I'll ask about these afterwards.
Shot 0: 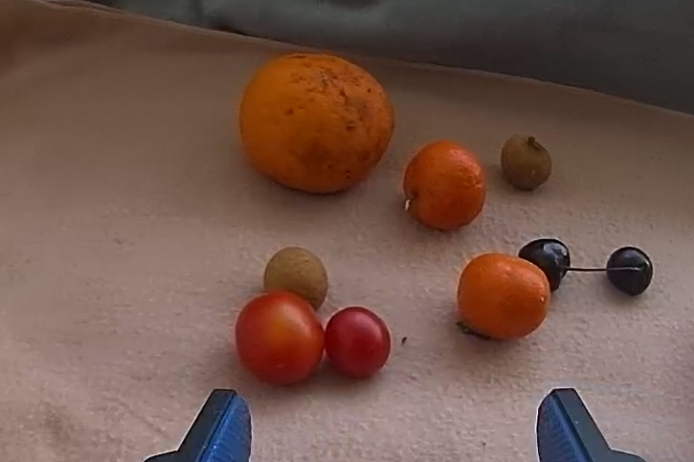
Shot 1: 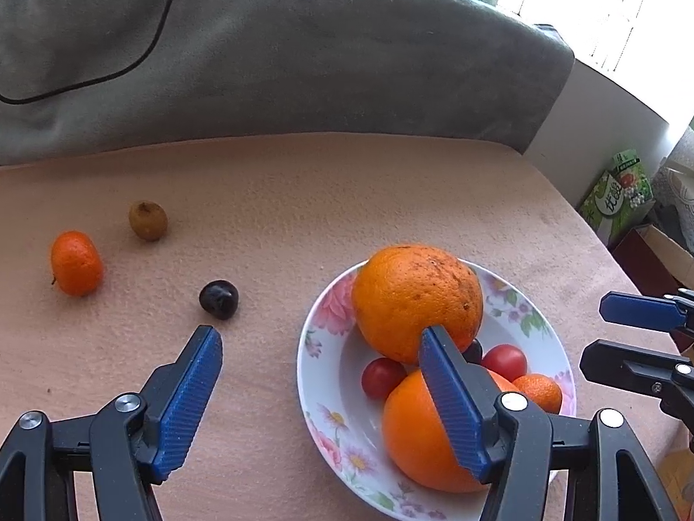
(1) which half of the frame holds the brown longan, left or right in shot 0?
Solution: right
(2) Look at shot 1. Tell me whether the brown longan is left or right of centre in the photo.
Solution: left
